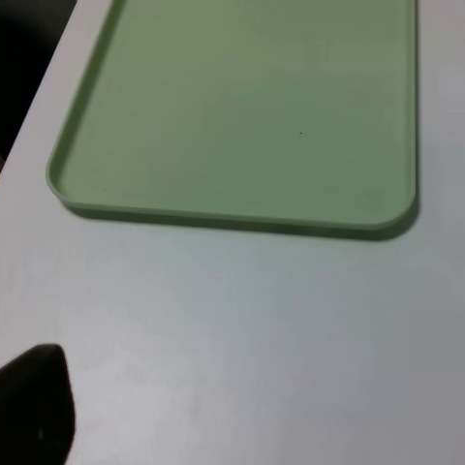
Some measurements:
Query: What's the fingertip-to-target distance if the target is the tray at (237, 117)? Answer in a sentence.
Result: The gap is 0.355 meters.
